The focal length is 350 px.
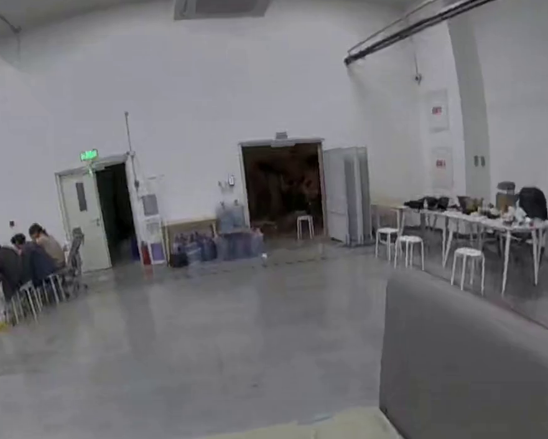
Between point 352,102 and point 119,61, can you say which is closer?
point 119,61

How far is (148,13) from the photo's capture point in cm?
608.6

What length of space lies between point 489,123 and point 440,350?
297.71 inches

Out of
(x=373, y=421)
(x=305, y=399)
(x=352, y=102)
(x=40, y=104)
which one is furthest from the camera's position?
(x=352, y=102)

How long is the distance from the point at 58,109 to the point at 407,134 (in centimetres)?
714.6

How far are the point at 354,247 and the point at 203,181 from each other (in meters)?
3.056

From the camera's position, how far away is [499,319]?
0.604 m

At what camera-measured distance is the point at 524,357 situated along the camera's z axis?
51.3 centimetres

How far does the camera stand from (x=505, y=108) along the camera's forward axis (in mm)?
6138

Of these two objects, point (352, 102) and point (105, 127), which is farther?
point (352, 102)

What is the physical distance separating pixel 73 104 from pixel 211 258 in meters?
3.984

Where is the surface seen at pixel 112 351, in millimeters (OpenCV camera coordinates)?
(-1452, 1134, 2783)

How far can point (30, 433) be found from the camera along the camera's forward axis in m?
1.555

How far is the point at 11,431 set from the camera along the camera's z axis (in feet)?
5.104

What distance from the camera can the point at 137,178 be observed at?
6.334 metres

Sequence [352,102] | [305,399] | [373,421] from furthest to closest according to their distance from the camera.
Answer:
[352,102]
[305,399]
[373,421]

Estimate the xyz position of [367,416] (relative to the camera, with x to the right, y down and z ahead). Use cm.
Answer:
(33.8, 64.3, 104.1)

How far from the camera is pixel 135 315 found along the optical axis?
12.228 ft

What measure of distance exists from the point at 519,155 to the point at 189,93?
634.1 centimetres

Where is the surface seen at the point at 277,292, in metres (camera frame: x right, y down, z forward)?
(0.050, 0.871, 4.176)

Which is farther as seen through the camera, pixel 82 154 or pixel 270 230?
pixel 270 230

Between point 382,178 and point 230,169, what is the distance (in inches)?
128.19

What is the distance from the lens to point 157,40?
619.7 cm
